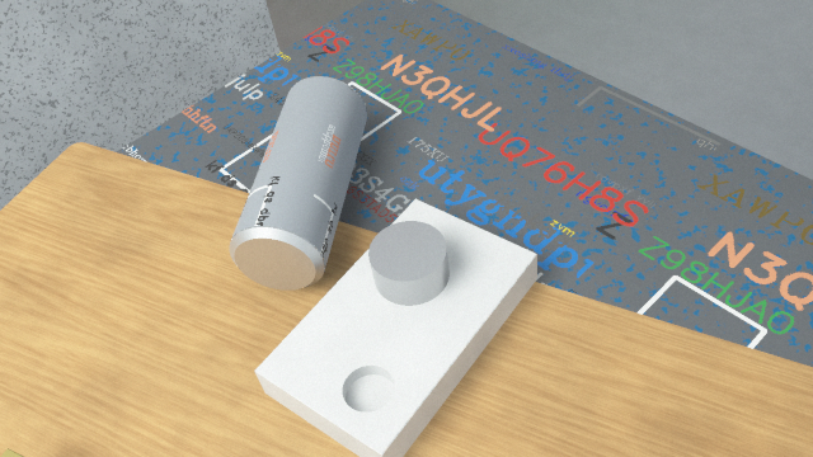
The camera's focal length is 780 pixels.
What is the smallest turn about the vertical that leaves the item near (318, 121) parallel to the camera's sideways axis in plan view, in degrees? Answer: 81 deg
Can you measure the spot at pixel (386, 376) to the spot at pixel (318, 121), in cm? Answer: 16 cm
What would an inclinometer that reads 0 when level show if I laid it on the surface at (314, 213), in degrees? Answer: 51 deg
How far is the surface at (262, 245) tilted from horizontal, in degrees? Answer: 90 deg
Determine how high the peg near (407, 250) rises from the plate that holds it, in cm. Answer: 2 cm
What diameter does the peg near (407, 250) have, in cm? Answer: 4 cm
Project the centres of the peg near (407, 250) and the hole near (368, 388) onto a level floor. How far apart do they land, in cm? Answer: 7 cm
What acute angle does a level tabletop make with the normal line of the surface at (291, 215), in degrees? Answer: 65 deg
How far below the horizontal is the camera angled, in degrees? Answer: 48 deg
